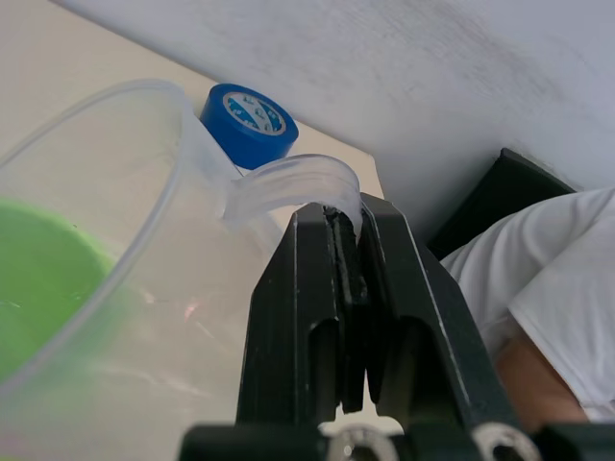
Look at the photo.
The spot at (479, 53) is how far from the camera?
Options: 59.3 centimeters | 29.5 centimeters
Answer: 59.3 centimeters
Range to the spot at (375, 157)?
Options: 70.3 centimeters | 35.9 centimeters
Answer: 70.3 centimeters
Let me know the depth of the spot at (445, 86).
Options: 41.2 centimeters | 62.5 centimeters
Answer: 62.5 centimeters
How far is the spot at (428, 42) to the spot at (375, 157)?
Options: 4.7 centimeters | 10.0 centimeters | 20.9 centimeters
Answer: 20.9 centimeters
